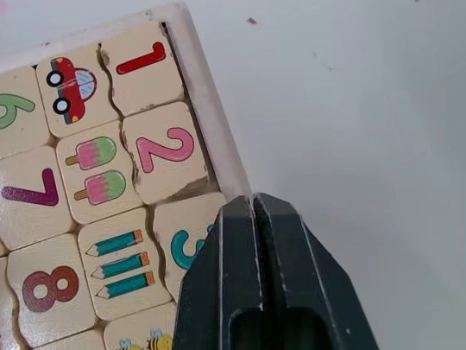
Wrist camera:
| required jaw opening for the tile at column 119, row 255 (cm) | 3 |
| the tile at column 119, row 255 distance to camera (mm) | 124 |
